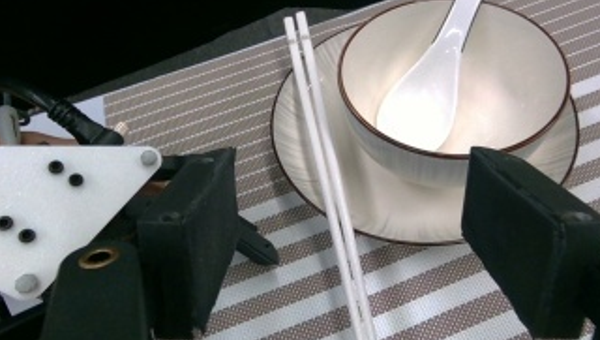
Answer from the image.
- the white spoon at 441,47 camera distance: 23.1 cm
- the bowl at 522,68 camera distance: 21.6 cm
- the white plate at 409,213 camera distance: 23.3 cm
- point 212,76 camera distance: 34.1 cm
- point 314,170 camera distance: 25.5 cm
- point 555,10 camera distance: 31.3 cm
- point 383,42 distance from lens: 24.4 cm
